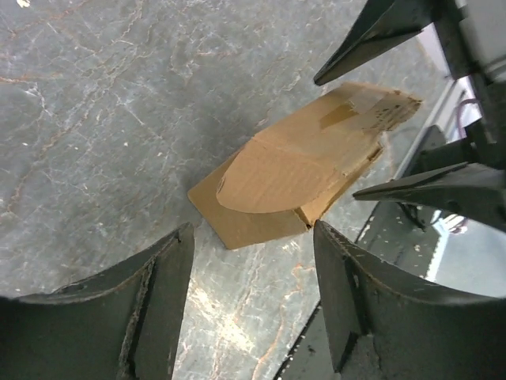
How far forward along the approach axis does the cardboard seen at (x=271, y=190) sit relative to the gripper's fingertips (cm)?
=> I'd say 1.6 cm.
